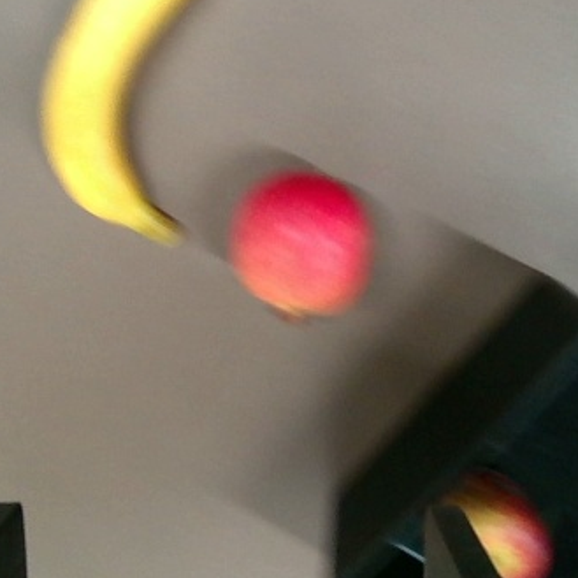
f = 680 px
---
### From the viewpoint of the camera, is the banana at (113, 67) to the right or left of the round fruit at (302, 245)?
left

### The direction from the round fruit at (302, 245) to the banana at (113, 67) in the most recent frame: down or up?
up

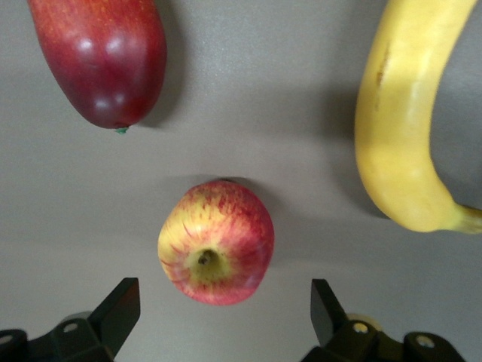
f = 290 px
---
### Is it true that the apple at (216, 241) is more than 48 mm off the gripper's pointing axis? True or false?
false

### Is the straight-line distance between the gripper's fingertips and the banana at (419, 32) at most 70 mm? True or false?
false

